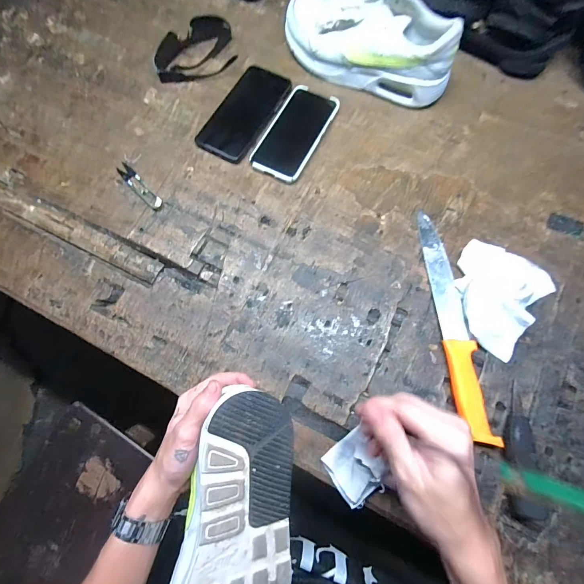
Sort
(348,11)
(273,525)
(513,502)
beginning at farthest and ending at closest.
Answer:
1. (348,11)
2. (513,502)
3. (273,525)

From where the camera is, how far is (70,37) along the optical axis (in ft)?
1.83

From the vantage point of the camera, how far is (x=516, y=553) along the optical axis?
0.32m

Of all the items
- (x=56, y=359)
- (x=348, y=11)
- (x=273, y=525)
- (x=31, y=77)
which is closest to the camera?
(x=273, y=525)

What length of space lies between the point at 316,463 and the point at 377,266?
0.25 metres

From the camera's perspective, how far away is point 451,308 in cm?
39.6

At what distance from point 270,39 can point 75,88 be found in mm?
338

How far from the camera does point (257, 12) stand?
0.56 metres

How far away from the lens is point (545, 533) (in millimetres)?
325

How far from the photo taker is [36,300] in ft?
1.34

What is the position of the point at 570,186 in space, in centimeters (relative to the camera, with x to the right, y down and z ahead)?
(38.9, -14.7, 45.8)

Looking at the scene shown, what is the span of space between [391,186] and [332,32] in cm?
24.8

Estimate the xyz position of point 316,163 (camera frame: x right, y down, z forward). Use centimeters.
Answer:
(3.5, -18.9, 47.1)

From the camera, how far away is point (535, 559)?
321mm

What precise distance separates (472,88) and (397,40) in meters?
0.15

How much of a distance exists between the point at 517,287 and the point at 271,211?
326mm

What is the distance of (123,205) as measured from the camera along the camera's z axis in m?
0.45

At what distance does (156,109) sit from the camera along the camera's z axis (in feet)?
1.66

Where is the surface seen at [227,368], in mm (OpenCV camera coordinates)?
(-79, 94, 380)

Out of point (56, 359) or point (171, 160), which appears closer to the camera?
point (171, 160)

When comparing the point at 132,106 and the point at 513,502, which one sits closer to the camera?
the point at 513,502

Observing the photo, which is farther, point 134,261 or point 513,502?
point 134,261

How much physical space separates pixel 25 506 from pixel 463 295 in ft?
2.38
